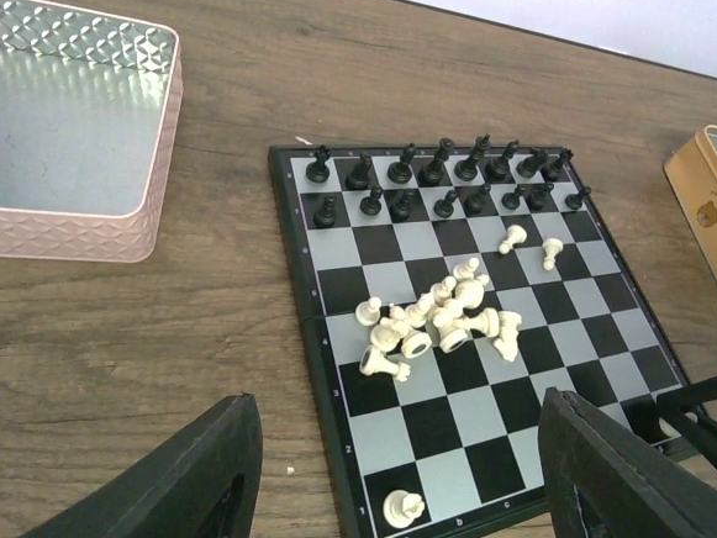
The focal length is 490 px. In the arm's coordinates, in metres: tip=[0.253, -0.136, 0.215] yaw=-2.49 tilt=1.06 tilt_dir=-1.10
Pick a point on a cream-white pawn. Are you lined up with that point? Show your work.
Cream-white pawn: at (402, 507)
Where the gripper would land if lowered vertically: (286, 515)
Error right in the picture ≈ 0.053 m
Error up in the picture ≈ 0.001 m
Picture right, in the arm's axes = (cos(yaw), sin(yaw)) = (cos(-2.49), sin(-2.49)) = (-0.795, -0.606)
Picture up, in the arm's axes = (-sin(yaw), cos(yaw)) = (0.606, -0.795)
Move = error right * picture right + error up * picture up = 0.053 * (-0.795, -0.606) + 0.001 * (0.606, -0.795) = (-0.042, -0.033) m
New position = tip + move = (0.253, -0.136) + (-0.042, -0.033) = (0.211, -0.169) m
Length of the move = sqrt((-0.042)^2 + (-0.033)^2) = 0.053 m
Lined up (within 0.02 m)? 0.053 >= 0.02, so no
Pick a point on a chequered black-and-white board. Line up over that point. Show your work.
Chequered black-and-white board: at (447, 436)
Where the gripper would land if lowered vertically: (286, 515)
Error right in the picture ≈ 0.088 m
Error up in the picture ≈ 0.042 m
Picture right, in the arm's axes = (cos(yaw), sin(yaw)) = (cos(-2.49), sin(-2.49)) = (-0.795, -0.606)
Picture up, in the arm's axes = (-sin(yaw), cos(yaw)) = (0.606, -0.795)
Move = error right * picture right + error up * picture up = 0.088 * (-0.795, -0.606) + 0.042 * (0.606, -0.795) = (-0.045, -0.087) m
New position = tip + move = (0.253, -0.136) + (-0.045, -0.087) = (0.208, -0.223) m
Length of the move = sqrt((-0.045)^2 + (-0.087)^2) = 0.098 m
Lined up already (within 0.02 m)? 0.098 >= 0.02, so no
